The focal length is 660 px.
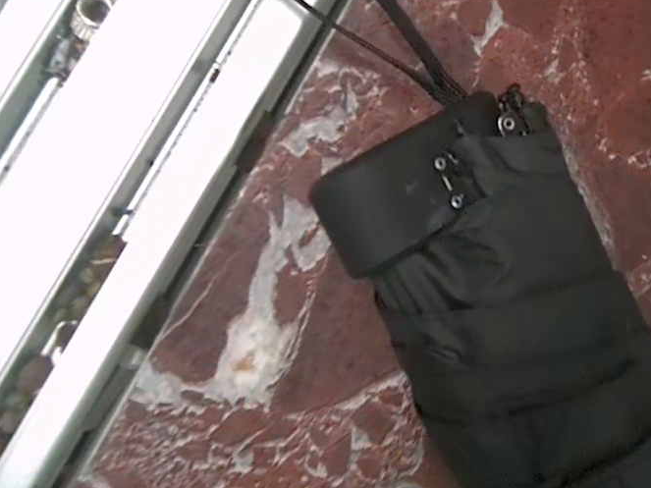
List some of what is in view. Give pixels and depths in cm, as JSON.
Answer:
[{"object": "metal rail", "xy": [177, 55], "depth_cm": 18.8}, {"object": "folded umbrella", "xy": [543, 401], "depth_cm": 14.9}]

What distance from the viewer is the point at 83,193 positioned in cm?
19.1

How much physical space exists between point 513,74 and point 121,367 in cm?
12.7

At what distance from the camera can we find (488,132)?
0.154 m

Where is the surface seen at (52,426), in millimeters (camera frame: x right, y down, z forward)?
(-63, 42, 197)

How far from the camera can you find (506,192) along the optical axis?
0.491ft

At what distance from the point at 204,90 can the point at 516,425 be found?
0.113m

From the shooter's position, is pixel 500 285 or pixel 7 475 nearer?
pixel 500 285

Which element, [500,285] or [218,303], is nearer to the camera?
[500,285]

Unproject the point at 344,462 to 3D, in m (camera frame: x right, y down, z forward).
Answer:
(0.007, 0.057, 0.196)

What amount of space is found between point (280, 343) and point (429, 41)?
8.8 cm

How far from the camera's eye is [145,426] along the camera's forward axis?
197 millimetres

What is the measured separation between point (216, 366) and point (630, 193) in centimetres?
12.6

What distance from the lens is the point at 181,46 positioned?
0.188m

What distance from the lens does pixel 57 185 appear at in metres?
0.192

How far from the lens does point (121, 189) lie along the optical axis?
0.191 meters

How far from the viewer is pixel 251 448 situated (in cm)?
19.6

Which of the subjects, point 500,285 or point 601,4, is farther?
point 601,4
